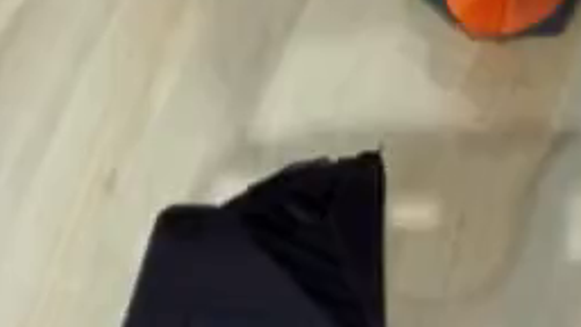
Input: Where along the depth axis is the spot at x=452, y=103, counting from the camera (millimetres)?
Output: 403mm.
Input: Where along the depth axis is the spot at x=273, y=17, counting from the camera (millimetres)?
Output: 420mm.
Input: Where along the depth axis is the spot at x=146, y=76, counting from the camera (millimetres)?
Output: 428mm.
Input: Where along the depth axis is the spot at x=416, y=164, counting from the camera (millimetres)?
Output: 403mm.
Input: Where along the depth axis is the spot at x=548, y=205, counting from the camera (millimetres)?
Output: 392mm.
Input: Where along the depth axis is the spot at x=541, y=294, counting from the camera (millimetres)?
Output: 389mm.
